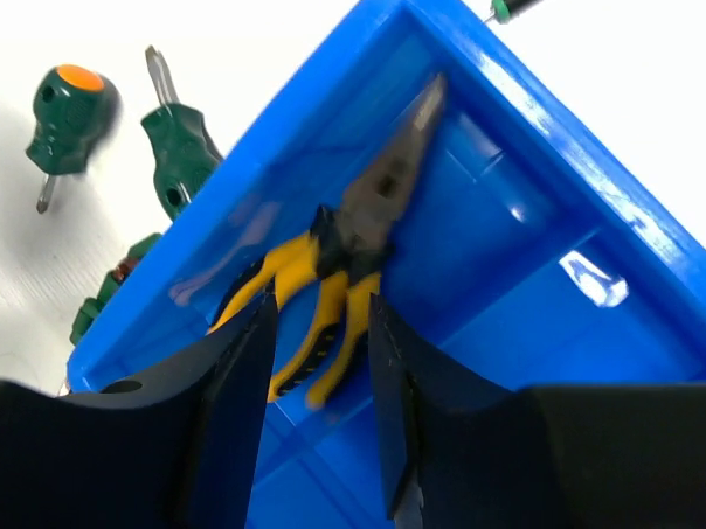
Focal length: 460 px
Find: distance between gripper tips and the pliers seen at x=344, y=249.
Approximately 5.8 cm
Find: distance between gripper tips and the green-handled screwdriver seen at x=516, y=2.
Approximately 14.0 cm
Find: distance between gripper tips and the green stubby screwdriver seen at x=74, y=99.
Approximately 18.2 cm
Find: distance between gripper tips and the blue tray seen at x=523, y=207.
Approximately 10.0 cm
